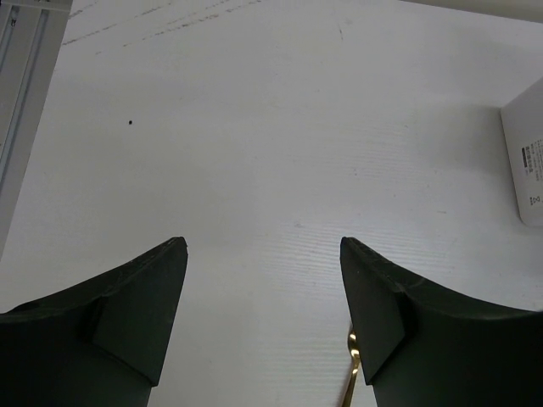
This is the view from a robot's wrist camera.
Please say if the gold spoon is on the left or right of the tool.
right
